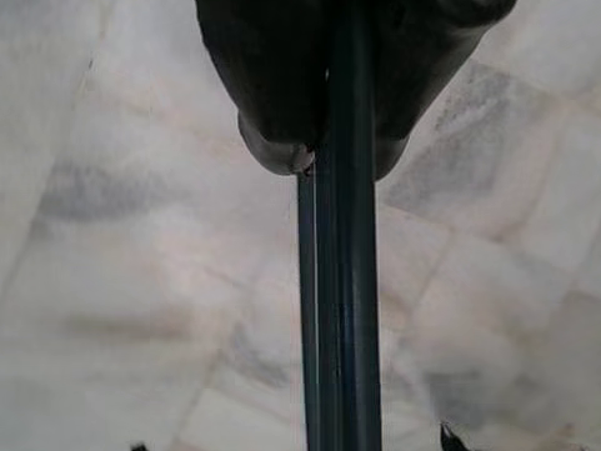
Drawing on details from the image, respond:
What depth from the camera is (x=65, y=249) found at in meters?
0.697

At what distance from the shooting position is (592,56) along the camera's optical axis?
76.1cm

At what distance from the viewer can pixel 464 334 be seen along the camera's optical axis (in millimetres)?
870

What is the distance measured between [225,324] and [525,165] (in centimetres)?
53.8

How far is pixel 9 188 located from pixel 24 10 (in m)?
0.224

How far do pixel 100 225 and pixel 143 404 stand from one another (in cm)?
30.4

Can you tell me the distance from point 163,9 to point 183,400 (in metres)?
0.584

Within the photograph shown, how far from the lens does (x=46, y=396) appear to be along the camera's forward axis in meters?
0.778

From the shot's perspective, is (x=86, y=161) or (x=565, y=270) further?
(x=565, y=270)

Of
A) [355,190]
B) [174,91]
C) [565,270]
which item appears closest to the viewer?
[355,190]

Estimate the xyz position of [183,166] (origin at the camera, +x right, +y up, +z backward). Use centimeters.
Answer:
(-16.1, 8.1, -68.4)

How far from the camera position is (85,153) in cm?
65.7

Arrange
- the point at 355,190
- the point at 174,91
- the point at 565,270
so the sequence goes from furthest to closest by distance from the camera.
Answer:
the point at 565,270
the point at 174,91
the point at 355,190

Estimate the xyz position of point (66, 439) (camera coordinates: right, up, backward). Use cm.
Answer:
(-37.2, -34.0, -80.5)

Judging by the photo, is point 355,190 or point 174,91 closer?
point 355,190

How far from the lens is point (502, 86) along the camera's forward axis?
0.740 meters

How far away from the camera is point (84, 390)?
781 millimetres

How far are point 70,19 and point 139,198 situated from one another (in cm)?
23.8

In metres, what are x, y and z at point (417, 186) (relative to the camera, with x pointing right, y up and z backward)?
(0.180, 0.060, -0.759)

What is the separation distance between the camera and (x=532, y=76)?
0.747 metres

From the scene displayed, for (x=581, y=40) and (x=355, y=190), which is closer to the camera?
(x=355, y=190)

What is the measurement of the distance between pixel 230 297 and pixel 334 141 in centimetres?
71.8

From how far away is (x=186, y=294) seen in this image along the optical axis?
749 millimetres
